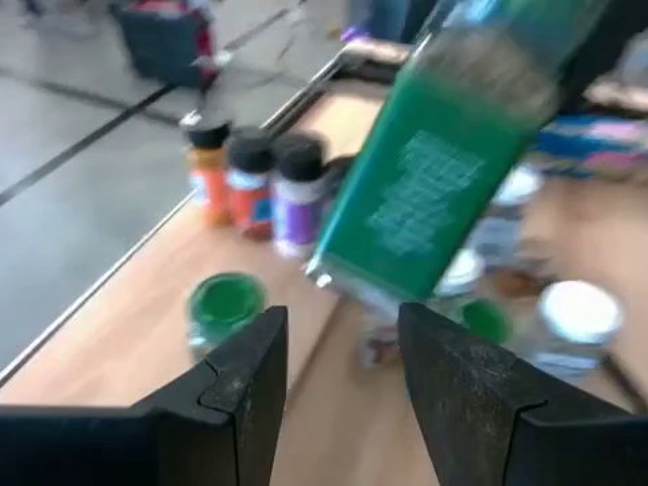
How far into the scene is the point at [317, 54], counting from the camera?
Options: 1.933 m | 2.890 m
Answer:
2.890 m
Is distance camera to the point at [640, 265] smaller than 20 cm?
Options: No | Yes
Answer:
No
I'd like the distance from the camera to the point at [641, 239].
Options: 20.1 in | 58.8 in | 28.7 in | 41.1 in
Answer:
20.1 in
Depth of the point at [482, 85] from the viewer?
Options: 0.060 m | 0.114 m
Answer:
0.114 m
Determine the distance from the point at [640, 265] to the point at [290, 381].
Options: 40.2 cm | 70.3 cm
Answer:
40.2 cm
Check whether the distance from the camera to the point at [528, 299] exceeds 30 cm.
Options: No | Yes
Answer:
Yes
